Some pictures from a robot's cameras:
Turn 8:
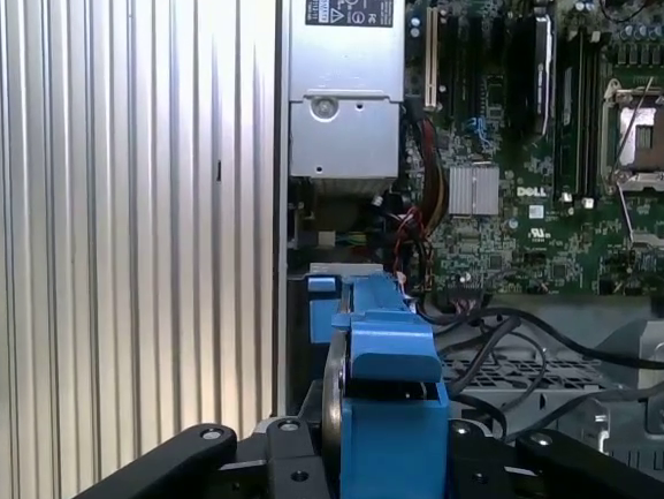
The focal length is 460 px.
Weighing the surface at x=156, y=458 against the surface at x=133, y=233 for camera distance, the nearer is the surface at x=156, y=458.
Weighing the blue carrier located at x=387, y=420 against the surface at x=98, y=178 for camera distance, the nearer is the blue carrier located at x=387, y=420.
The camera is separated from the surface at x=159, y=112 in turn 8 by 0.43 metres.
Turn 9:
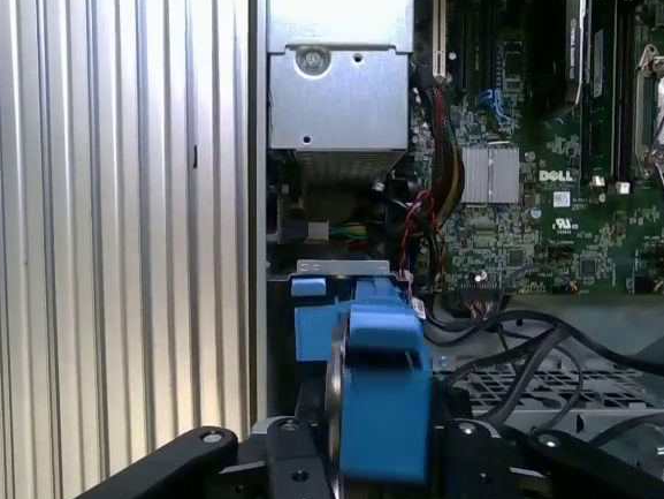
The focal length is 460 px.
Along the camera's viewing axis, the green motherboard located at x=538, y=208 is 0.35 metres out.
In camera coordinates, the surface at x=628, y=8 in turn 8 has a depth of 0.41 metres.
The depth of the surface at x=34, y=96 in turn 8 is 0.42 metres.
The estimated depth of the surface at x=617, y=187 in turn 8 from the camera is 0.41 metres.
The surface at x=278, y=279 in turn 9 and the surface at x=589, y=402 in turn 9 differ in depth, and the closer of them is the surface at x=278, y=279 in turn 9.
